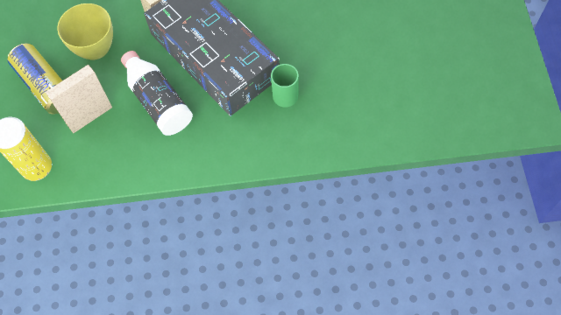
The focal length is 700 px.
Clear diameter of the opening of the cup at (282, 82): 4 cm
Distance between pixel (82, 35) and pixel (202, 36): 24 cm
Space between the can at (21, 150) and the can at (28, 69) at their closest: 7 cm
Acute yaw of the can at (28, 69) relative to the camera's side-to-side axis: 50°
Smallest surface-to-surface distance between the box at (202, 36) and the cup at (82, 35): 6 cm
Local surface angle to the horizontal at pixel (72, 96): 90°
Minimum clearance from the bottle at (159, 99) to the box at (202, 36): 4 cm
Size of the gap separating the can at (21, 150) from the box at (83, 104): 6 cm
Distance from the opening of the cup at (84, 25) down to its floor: 6 cm
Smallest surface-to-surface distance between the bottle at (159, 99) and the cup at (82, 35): 4 cm
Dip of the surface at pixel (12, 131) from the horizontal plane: 0°
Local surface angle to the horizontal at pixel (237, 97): 90°
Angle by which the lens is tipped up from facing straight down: 25°
